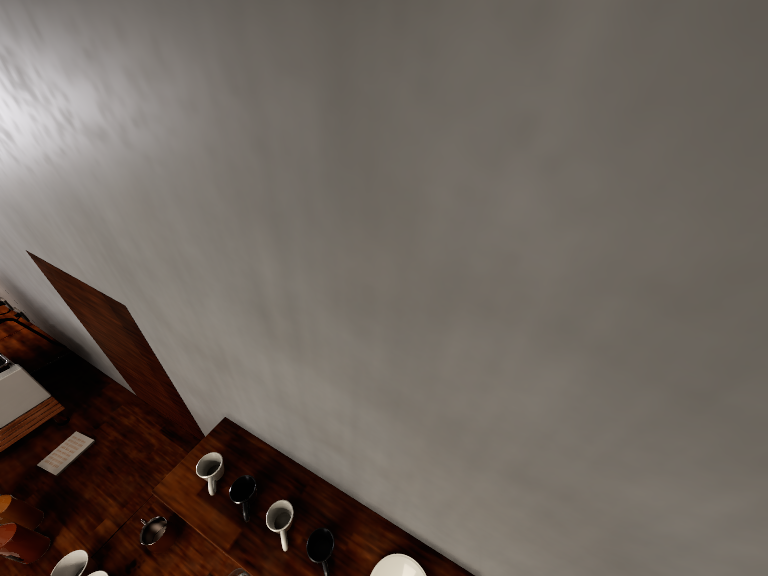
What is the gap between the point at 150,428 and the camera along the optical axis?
1410mm

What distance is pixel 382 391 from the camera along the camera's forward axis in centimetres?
48.0

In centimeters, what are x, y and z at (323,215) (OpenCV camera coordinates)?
(-6.7, -8.1, 34.1)

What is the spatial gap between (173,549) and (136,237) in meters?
1.180

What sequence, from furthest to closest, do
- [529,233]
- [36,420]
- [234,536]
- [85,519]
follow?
[36,420] → [85,519] → [234,536] → [529,233]

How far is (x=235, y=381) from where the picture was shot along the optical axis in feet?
2.499

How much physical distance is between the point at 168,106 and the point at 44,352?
2.167m

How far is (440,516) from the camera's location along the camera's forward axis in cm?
63.5

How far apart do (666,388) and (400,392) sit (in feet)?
0.987

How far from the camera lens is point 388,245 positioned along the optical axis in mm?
322

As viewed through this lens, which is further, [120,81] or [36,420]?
[36,420]

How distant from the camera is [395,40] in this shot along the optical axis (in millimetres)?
221

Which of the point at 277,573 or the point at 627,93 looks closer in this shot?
the point at 627,93

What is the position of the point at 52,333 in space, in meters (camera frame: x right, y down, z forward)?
(-1.835, 0.252, 1.694)

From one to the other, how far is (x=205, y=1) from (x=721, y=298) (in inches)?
18.74

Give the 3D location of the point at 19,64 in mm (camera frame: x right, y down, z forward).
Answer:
(-538, -330, 452)

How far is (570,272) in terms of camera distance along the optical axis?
0.828ft

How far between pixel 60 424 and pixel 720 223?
7.102 ft

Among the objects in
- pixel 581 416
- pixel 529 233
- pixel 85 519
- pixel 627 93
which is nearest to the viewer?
pixel 627 93

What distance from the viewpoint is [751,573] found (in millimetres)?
337

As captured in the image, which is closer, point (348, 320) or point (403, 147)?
point (403, 147)

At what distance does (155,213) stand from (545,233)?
57.3 centimetres

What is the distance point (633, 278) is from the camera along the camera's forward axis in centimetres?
23.4
